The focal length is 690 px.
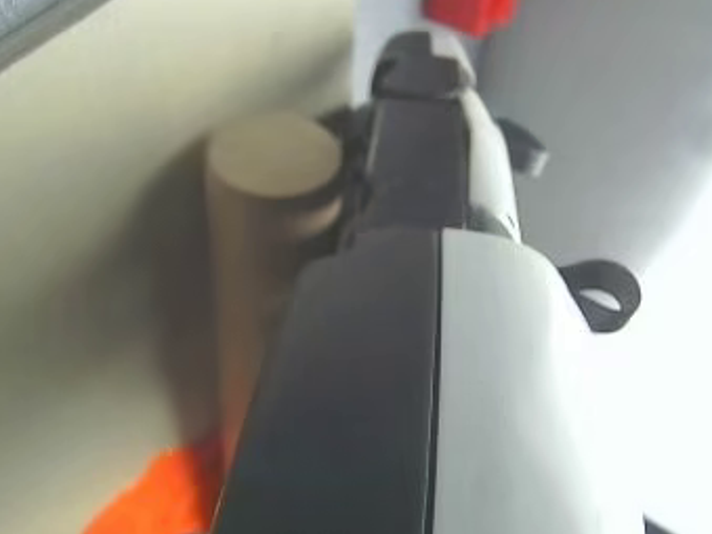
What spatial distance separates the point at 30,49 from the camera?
0.330 feet

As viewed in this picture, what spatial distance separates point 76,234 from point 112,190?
0.010 metres

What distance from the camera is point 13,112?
0.102m

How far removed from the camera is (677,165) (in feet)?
0.849

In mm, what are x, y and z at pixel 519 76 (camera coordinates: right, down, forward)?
(59, -69, 261)

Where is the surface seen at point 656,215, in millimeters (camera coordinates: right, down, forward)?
(115, -19, 275)

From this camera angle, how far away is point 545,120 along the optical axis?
0.880 ft

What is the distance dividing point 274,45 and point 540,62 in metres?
0.136

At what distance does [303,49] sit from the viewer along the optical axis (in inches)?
6.19

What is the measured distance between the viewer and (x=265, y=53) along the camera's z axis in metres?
0.147

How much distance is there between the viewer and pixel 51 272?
0.122 metres

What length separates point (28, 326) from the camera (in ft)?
0.406

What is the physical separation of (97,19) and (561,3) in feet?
0.577

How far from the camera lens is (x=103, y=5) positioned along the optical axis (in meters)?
0.107

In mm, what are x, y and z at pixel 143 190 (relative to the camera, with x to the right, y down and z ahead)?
(-42, -15, 134)
